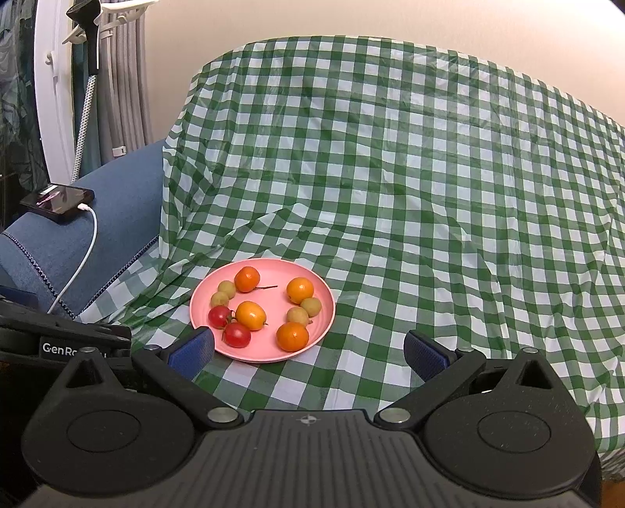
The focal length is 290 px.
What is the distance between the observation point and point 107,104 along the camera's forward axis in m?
0.653

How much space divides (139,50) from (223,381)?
1180 mm

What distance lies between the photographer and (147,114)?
931mm

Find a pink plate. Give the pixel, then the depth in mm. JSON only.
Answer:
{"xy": [273, 351], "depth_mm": 352}

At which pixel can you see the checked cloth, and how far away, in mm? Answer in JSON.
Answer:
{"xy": [429, 195], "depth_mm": 601}

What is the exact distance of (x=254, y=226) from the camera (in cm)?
57.4

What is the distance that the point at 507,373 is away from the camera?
65 mm

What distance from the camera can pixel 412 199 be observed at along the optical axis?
0.597 m

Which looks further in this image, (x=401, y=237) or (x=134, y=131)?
(x=134, y=131)

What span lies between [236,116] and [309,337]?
1.894ft

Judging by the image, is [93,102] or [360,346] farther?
[93,102]

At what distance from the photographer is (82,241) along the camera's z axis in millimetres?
316

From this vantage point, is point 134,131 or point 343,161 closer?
point 343,161

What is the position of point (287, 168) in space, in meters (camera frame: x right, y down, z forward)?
(-0.054, -0.219, 0.666)

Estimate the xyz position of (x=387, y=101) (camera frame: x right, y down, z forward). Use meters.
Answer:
(0.191, -0.394, 0.626)

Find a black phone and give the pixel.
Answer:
(58, 201)

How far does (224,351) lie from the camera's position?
33.2 cm

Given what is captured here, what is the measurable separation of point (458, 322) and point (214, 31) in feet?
3.593

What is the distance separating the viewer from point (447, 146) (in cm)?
60.7

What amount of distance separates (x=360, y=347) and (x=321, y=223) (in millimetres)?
324

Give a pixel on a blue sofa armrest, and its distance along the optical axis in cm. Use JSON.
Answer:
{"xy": [117, 203], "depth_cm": 38.9}
